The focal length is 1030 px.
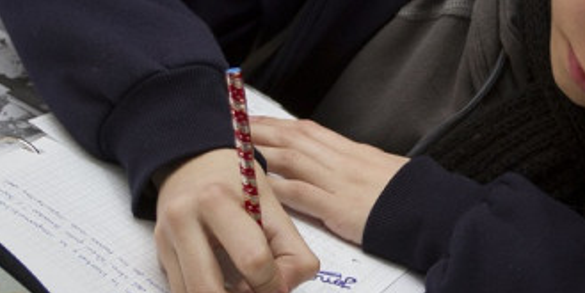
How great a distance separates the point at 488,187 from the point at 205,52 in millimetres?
264

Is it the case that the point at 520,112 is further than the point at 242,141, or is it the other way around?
the point at 520,112

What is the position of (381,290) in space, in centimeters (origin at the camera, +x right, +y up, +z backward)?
(7, -11, -79)

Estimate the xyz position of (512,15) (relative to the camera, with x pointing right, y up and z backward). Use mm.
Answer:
(207, 124, -964)

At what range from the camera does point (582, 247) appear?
80 centimetres

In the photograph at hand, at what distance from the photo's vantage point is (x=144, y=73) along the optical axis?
861 millimetres

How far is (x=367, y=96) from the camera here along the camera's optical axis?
1.08 meters

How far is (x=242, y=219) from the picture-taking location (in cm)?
74

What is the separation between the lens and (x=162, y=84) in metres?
0.86

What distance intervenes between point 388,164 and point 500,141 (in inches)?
5.0

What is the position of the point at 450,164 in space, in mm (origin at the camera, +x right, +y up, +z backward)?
(146, -16, -943)

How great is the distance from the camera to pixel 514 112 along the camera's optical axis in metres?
0.96

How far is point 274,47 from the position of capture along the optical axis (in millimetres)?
1138

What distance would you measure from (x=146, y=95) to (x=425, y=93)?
32 cm

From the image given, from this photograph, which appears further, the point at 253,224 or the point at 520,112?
the point at 520,112

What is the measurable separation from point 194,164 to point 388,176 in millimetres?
168

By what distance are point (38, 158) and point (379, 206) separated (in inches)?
11.0

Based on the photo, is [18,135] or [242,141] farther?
[18,135]

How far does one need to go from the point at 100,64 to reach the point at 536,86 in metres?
0.40

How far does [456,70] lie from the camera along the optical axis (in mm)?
1046

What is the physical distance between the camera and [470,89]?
1.03m
